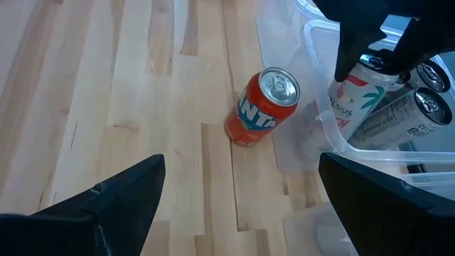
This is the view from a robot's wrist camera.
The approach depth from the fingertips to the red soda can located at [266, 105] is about 15.5 cm.
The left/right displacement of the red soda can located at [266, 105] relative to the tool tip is 3.4 cm right.
